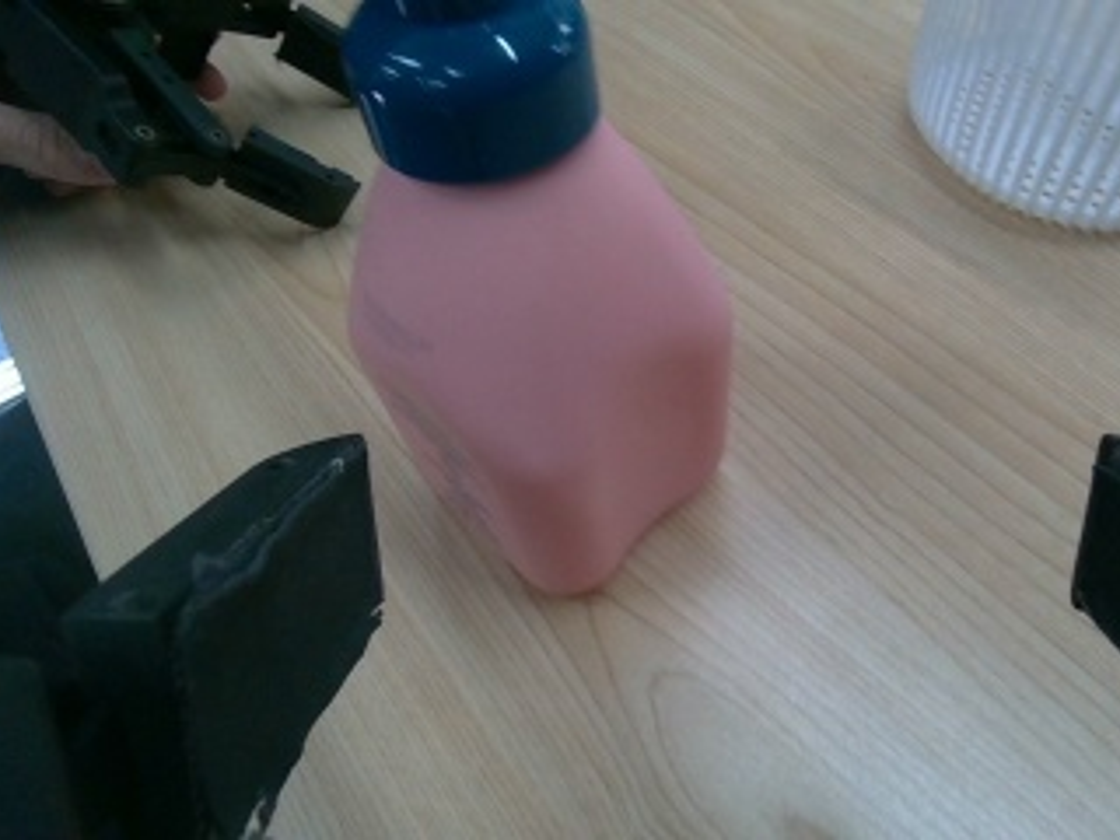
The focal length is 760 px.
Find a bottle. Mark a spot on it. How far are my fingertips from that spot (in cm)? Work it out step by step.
Where the fingertips would meet: pixel (716, 463), depth ≈ 11.2 cm
Bottle: pixel (540, 320), depth ≈ 12.8 cm
Forward = object depth - fingertip depth = 12.8 - 11.2 = 1.6 cm
Right of the fingertips ≈ -2.8 cm
Down from the fingertips ≈ -2.3 cm
Total distance = sqrt(forward^2 + right^2 + down^2) = sqrt(1.6^2 + (-2.8)^2 + (-2.3)^2) = 4.0 cm
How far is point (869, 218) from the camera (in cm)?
27.3
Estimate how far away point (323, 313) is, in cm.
26.0
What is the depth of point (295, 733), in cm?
7.2
